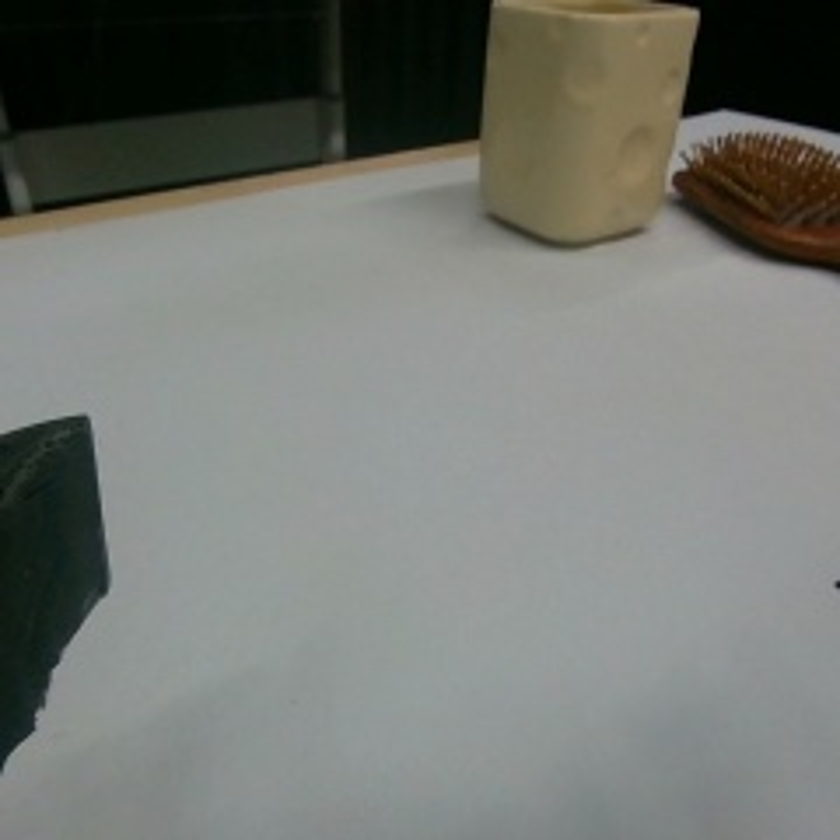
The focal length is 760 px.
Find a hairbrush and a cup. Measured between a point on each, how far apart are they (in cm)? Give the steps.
Hairbrush: at (768, 183), depth ≈ 41.1 cm
Cup: at (589, 57), depth ≈ 34.7 cm
Offset in the image plane ≈ 11.9 cm
Depth offset = 41.1 - 34.7 = 6.4 cm
Total distance = √(offset in the image plane² + depth offset²) = √(11.9² + 6.4²) = 13.5 cm
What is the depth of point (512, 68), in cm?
37.6
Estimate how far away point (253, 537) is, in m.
0.216
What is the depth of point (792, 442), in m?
0.258
